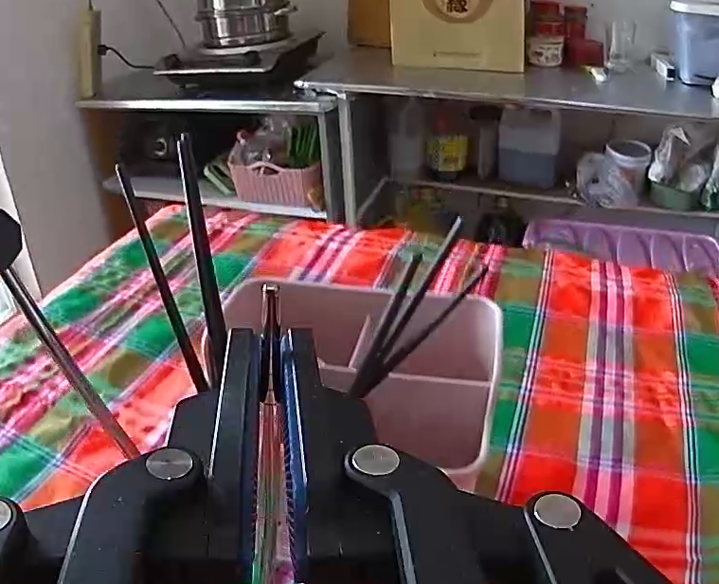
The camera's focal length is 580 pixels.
From this vantage point, how far off is point (609, 336)? A rough figure will do. Answer in a sentence.
The camera sees point (609, 336) at a depth of 49 centimetres.
what is distance of the pink utensil basket at (443, 352) to the camera
A rough figure will do. Answer in a sentence.
Relative to the camera, the pink utensil basket at (443, 352) sits at a depth of 33 centimetres.
Check if point (458, 63) is closer to camera than point (147, 117). Answer yes or no.
Yes.
Which has the lower depth value, point (164, 165) or point (672, 510)? Answer in a sentence.
Point (164, 165) and point (672, 510) differ in depth, and the closer of them is point (672, 510).
